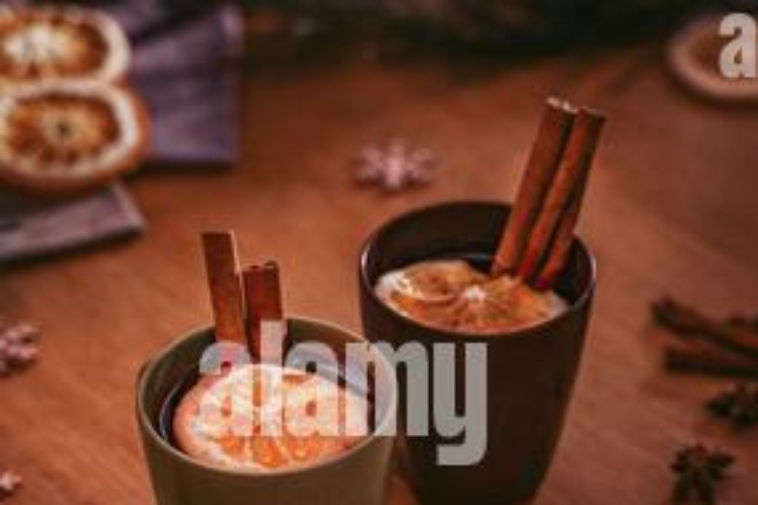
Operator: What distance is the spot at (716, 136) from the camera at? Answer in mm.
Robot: 924 millimetres, roughly.
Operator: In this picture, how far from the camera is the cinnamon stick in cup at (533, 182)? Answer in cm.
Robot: Depth: 69.8 centimetres.
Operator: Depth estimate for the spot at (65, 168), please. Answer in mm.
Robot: I'd say 868 millimetres.
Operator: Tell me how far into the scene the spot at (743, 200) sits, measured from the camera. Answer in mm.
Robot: 881 millimetres, roughly.
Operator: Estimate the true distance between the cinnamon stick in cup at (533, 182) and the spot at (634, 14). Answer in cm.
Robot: Close to 31.3 centimetres.
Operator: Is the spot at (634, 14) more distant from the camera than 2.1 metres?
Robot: nope
